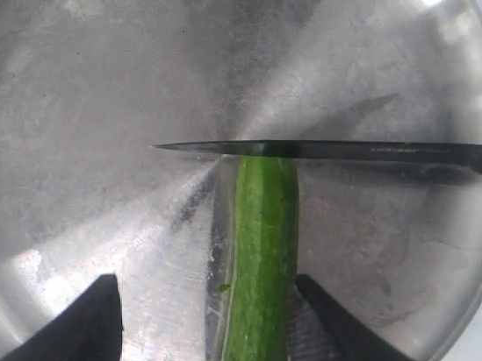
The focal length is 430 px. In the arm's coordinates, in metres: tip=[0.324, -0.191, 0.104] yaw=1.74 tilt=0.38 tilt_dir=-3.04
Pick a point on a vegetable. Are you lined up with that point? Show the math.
Vegetable: pixel (258, 290)
Where the gripper would land: (198, 262)
Gap right in the image ≈ 0.022 m
Gap up in the image ≈ -0.004 m
Image right, in the arm's axes = (cos(yaw), sin(yaw)) = (cos(1.74), sin(1.74)) = (-0.168, 0.986)
Image up, in the arm's axes = (-sin(yaw), cos(yaw)) = (-0.986, -0.168)
Move = gap right × image right + gap up × image up = 0.022 × (-0.168, 0.986) + (-0.004) × (-0.986, -0.168) = (0.000, 0.022) m
Goal = tip + move = (0.324, -0.191) + (0.000, 0.022) = (0.324, -0.169) m
Length of the move = √(0.000² + 0.022²) = 0.022 m
Lined up (within 0.02 m)? 0.022 ≥ 0.02, so no
